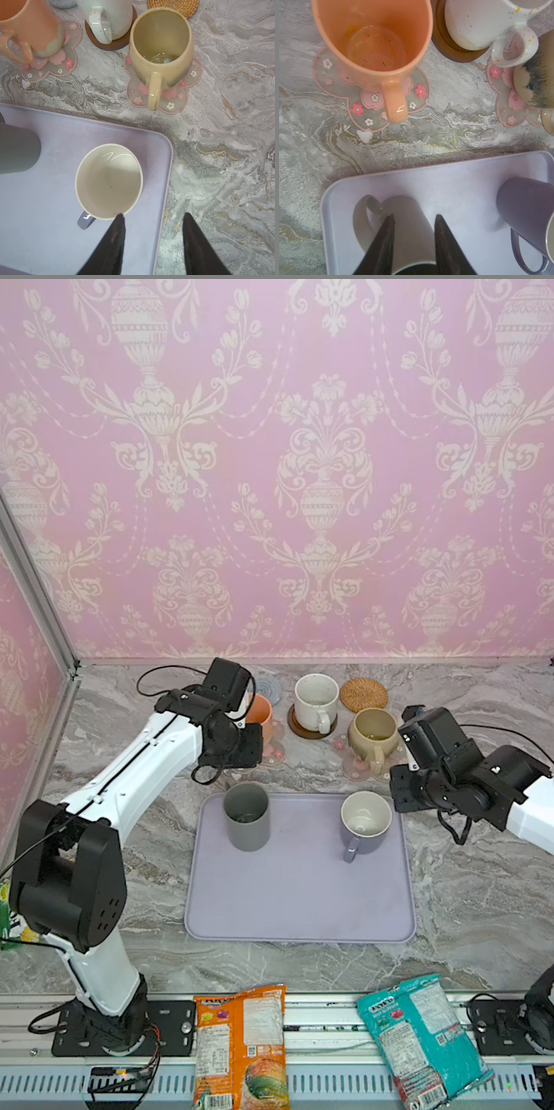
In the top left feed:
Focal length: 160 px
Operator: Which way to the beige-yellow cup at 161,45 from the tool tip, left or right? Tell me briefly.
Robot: Looks like right.
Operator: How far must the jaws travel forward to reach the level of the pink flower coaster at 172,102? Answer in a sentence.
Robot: That'd be 0.225 m.
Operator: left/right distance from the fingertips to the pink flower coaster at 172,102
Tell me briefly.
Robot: Approximately 0.040 m to the right.
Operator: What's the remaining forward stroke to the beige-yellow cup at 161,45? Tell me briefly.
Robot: Looks like 0.251 m.
